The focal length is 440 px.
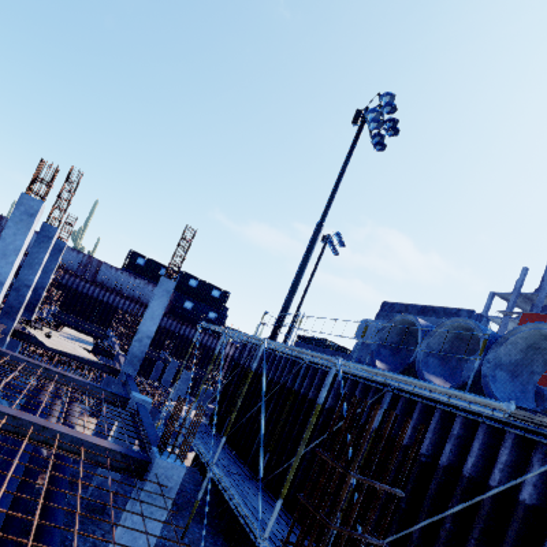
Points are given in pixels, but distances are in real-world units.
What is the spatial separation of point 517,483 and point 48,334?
51.4 ft

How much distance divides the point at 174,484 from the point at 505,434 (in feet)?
18.4

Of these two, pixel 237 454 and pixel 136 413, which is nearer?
pixel 136 413

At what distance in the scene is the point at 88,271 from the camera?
41026 millimetres

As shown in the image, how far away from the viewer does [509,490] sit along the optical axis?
22.8ft

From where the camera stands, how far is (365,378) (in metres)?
10.7

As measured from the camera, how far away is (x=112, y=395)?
12006mm

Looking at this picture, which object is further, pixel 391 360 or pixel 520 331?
pixel 391 360

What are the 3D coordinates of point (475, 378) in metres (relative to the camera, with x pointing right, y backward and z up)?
(3.85, -9.08, -2.11)

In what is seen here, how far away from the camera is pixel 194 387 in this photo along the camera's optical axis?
42192 mm

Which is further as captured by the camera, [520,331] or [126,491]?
[126,491]

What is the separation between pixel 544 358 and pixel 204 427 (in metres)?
12.2

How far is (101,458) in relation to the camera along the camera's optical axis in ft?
23.9

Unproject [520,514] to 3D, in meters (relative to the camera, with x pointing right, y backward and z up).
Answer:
(3.45, -6.54, -3.48)

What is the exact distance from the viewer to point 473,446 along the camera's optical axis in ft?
25.1

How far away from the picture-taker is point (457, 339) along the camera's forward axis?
10625 millimetres

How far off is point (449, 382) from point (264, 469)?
5.92 meters

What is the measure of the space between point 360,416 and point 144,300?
4201 centimetres

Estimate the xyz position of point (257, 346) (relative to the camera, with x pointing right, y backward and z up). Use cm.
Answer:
(-72, -1705, -294)

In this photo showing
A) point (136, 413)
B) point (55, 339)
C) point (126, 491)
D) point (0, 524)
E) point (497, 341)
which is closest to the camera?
point (0, 524)

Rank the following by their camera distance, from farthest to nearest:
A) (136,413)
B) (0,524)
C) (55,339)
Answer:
(55,339) → (136,413) → (0,524)

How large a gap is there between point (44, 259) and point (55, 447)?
11.2 metres

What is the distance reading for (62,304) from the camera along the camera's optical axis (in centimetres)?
3777
